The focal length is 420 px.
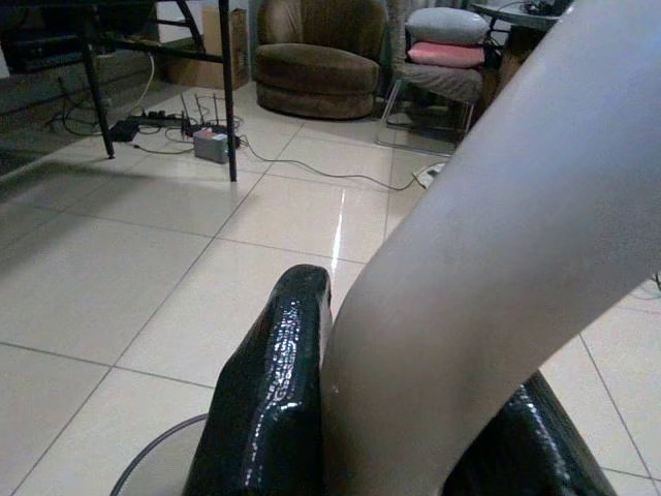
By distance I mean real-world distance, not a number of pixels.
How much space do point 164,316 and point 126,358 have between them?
4.67 inches

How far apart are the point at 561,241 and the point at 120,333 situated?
37.92 inches

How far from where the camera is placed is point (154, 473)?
450 mm

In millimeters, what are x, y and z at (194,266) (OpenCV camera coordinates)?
(-345, 56, 1068)

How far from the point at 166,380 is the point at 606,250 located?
0.853 m

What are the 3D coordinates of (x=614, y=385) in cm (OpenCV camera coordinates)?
(56.9, 28.4, 84.0)

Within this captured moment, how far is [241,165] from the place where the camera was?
61.86 inches

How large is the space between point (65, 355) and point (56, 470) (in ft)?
0.772

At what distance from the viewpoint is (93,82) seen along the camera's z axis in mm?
1395

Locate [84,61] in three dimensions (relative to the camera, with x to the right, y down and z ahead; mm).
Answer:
(-786, -584, 1339)

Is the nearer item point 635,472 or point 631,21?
point 631,21

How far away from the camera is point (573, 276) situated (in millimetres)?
53

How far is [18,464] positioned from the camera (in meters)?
0.657

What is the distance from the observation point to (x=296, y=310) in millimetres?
69

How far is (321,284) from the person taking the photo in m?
0.079

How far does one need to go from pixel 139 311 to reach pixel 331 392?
972 mm

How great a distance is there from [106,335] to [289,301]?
3.074ft

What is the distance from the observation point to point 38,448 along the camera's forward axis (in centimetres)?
67.7

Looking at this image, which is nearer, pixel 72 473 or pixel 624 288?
pixel 624 288

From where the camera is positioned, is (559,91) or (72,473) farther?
(72,473)

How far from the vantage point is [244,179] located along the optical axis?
1485 millimetres
